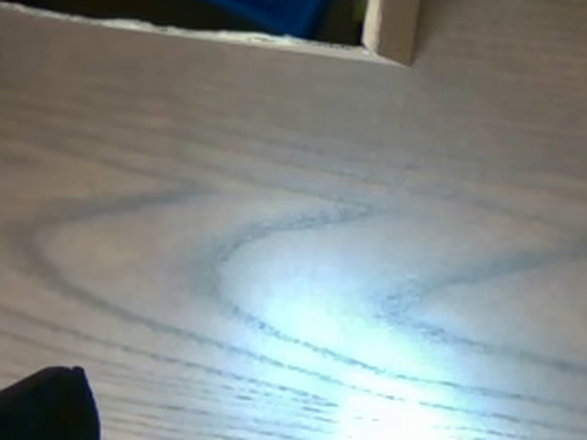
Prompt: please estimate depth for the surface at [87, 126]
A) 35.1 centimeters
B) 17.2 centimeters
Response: A) 35.1 centimeters

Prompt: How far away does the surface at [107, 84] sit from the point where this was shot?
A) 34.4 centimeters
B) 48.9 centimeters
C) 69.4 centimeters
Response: A) 34.4 centimeters

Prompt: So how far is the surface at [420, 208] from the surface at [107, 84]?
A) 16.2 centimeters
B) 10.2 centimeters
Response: A) 16.2 centimeters

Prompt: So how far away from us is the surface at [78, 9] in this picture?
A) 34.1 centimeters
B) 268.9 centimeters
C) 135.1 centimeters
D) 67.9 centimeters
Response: A) 34.1 centimeters

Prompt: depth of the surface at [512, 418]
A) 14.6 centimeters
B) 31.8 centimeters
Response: B) 31.8 centimeters

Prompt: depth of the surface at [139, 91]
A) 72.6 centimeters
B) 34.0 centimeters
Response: B) 34.0 centimeters

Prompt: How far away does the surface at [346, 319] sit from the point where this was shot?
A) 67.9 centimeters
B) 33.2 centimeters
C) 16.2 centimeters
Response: B) 33.2 centimeters

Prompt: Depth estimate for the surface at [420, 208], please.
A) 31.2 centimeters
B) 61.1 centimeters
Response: A) 31.2 centimeters

